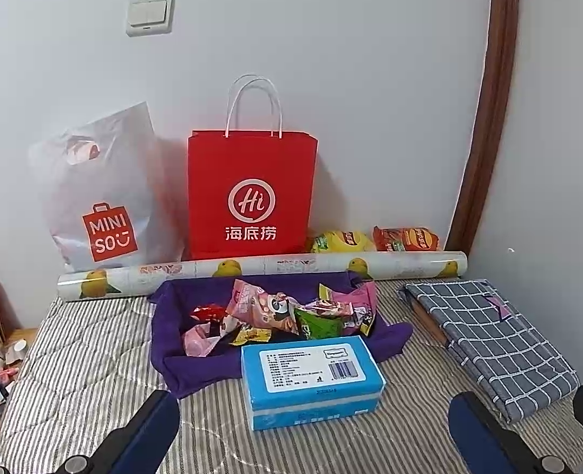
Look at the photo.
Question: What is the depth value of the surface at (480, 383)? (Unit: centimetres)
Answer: 39.4

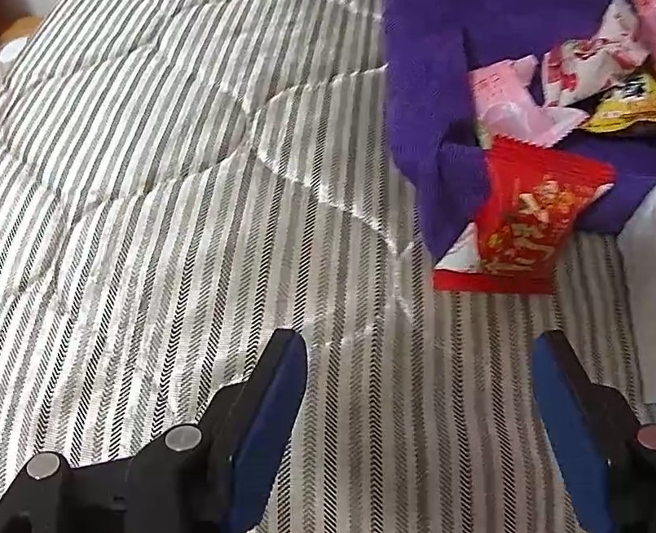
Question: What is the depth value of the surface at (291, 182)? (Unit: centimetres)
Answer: 22.7

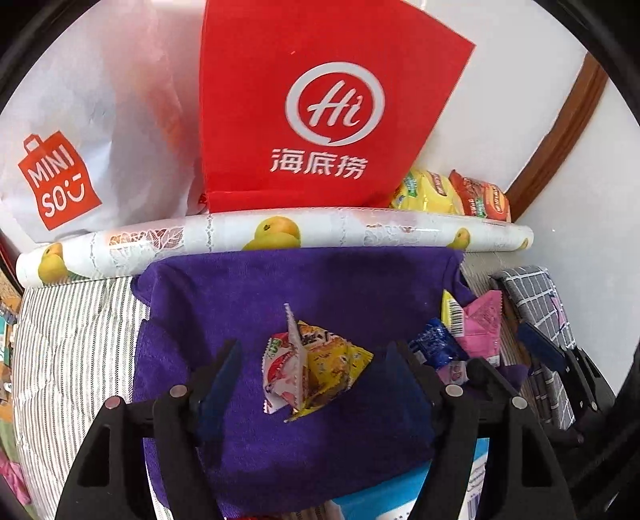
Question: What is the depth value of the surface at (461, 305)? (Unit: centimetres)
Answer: 24.8

